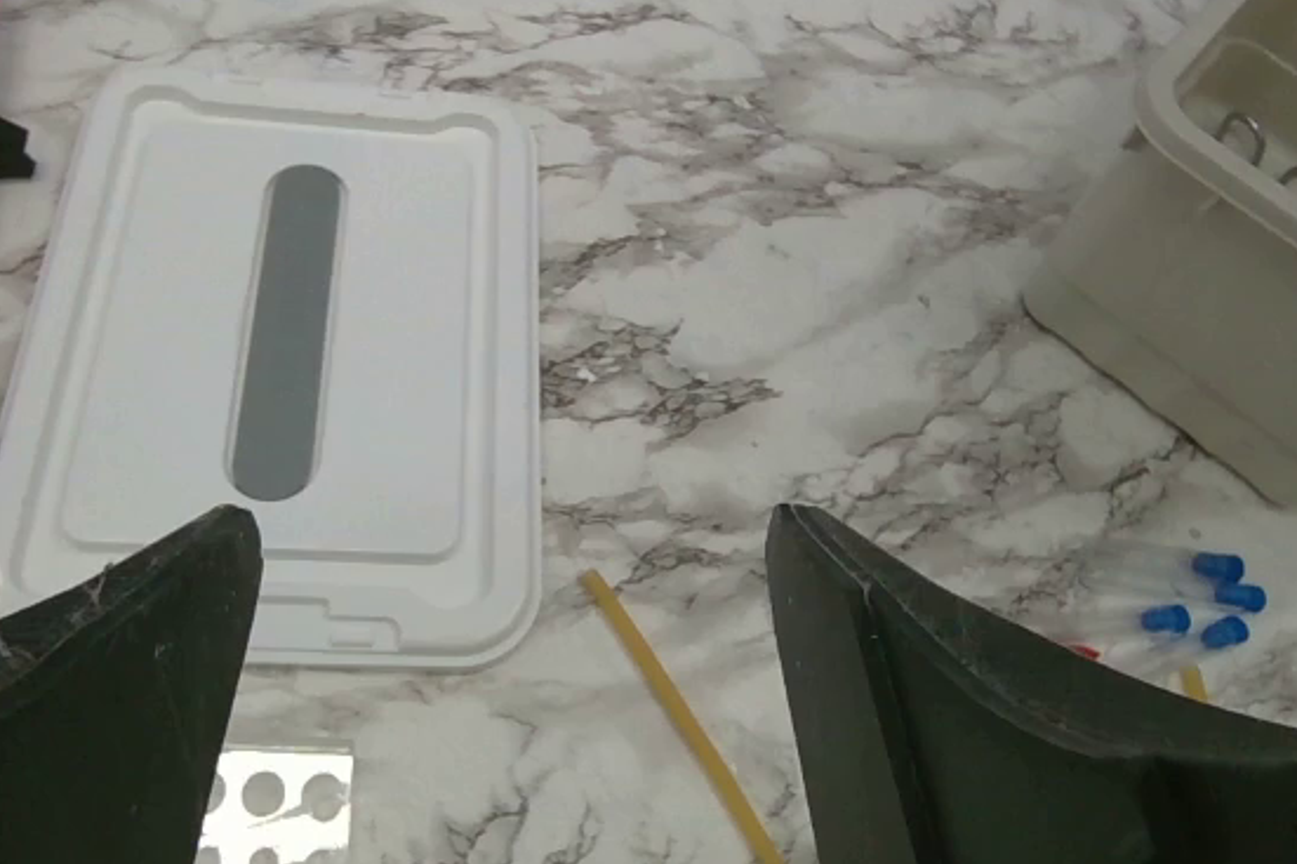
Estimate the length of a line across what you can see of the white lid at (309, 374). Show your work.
Real size: about 21.0 cm
Edges: (23, 350), (534, 393)
Size in pixels = sqrt((534 - 23)^2 + (393 - 350)^2) = 513 px
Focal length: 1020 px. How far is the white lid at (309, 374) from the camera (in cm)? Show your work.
Distance = focal length * real size / size in pixels = 1020 * 21.0 / 513 = 41.8 cm
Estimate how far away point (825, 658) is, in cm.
12.1
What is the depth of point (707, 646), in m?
0.413
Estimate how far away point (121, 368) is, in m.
0.415
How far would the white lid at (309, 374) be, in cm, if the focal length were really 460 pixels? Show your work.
Distance = focal length * real size / size in pixels = 460 * 21.0 / 513 = 18.8 cm
